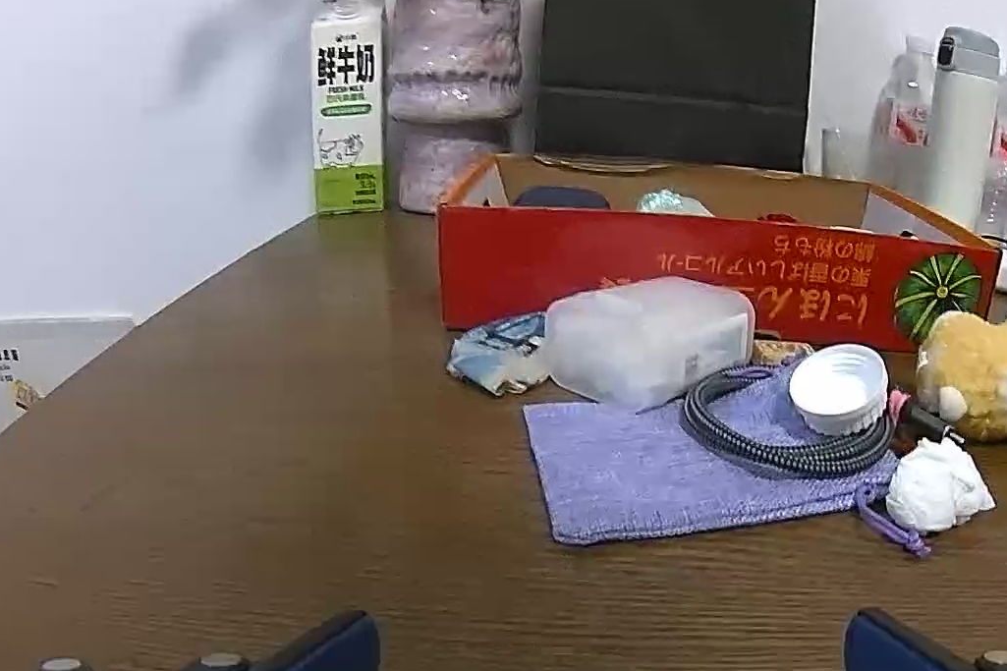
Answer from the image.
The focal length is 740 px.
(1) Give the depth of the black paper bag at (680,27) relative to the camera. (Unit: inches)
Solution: about 23.4 in
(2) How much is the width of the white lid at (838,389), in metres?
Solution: about 0.041 m
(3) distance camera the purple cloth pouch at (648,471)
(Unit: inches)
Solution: about 10.7 in
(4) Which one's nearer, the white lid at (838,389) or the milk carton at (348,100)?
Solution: the white lid
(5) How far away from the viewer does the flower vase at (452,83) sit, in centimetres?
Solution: about 60.5 cm
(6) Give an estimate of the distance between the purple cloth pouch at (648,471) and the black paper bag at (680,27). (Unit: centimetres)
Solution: about 50.6 cm
